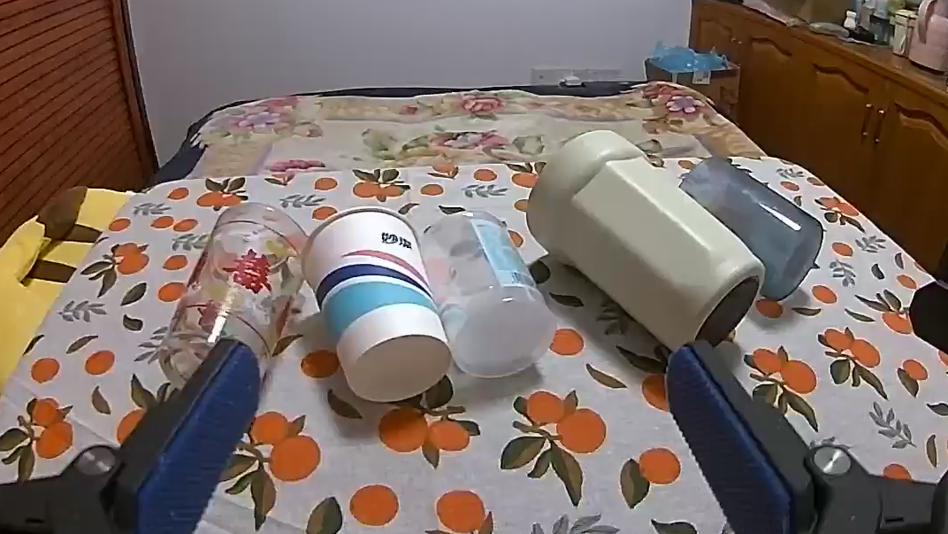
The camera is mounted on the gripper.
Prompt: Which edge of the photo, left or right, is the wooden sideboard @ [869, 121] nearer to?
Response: right

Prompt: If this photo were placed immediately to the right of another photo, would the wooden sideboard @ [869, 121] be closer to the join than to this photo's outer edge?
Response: no

